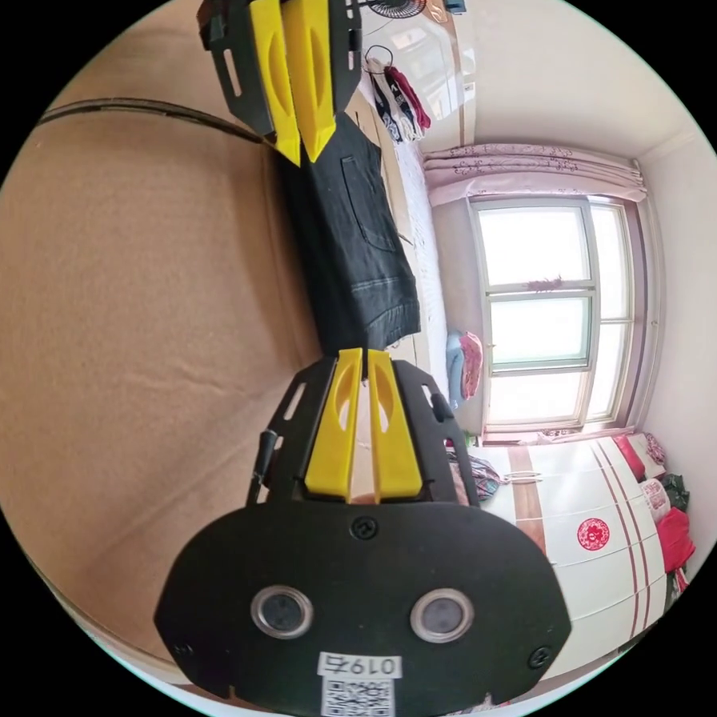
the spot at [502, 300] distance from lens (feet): 6.8
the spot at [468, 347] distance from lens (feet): 5.8
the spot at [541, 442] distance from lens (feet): 6.5
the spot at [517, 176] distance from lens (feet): 4.3
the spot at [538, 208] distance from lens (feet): 5.1
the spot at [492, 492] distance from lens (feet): 5.0
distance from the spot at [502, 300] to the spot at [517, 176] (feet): 4.2
